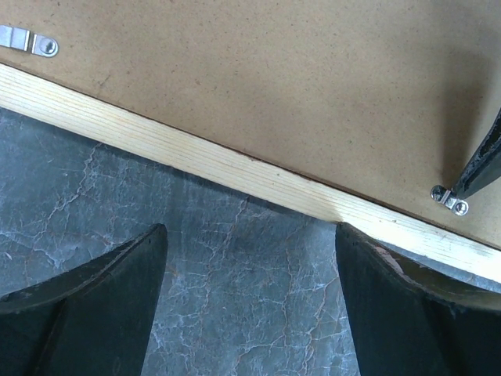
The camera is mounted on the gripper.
State whether the small metal clip near [17, 38] appears left or right of the gripper. Answer in a sentence.
The small metal clip near [17, 38] is positioned to the gripper's left.
How far to go forward till I'm level with the brown backing board near [351, 89]? Answer in cm. Answer in a sentence.
For the fingertips to be even with the brown backing board near [351, 89], the arm must advance 4.9 cm.
Which way must you shift to be aligned with the brown backing board near [351, 89]: left or right? Answer in a sentence.
For alignment with the brown backing board near [351, 89], the direction of travel is right.
